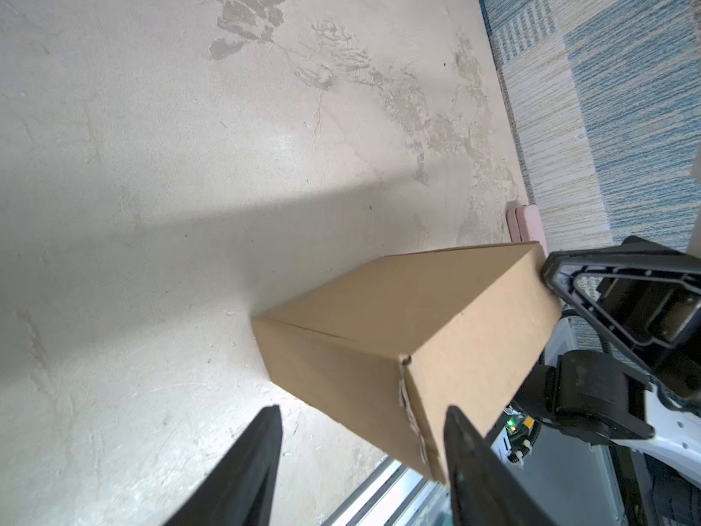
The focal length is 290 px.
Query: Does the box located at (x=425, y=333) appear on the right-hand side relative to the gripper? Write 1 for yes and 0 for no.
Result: 1
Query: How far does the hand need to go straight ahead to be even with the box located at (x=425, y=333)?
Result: I'd say 3.0 cm.
